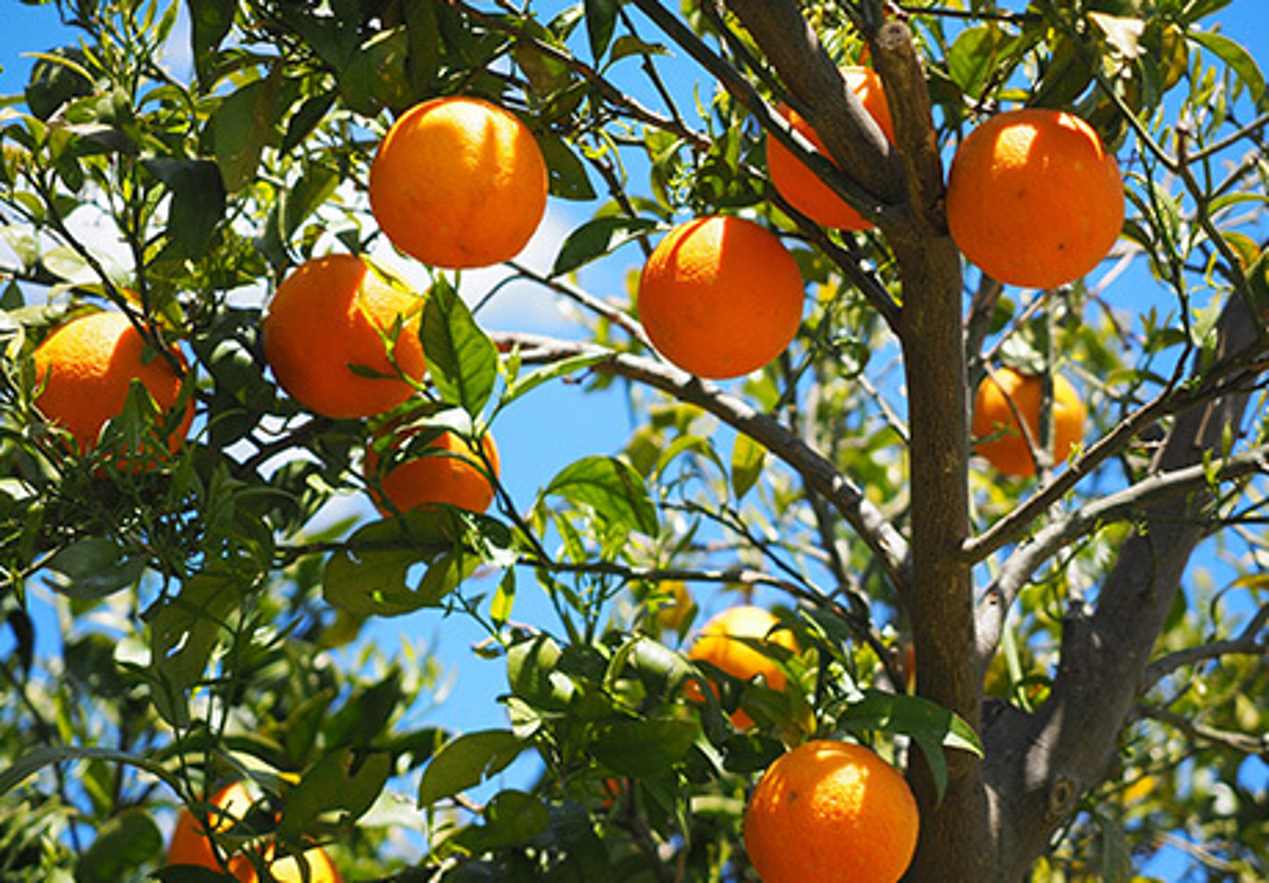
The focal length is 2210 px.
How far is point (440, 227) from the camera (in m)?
0.92
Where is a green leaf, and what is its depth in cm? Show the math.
Location: (186, 638)
Edge pixels: (161, 716), (211, 572)
Span in the image = √((211 − 161)² + (716 − 572)²) = 152 px
Real span ≈ 6.8 cm
Depth = focal length × real span ÷ span in the image = 2210 × 6.8 ÷ 152 = 98.9 cm
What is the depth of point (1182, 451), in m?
1.29
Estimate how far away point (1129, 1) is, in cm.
90.9
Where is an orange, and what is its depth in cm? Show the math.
Location: (1035, 197)
Edge pixels: (983, 125), (1085, 271)
Span in the image = √((1085 − 983)² + (271 − 125)²) = 178 px
Real span ≈ 7.4 cm
Depth = focal length × real span ÷ span in the image = 2210 × 7.4 ÷ 178 = 91.9 cm
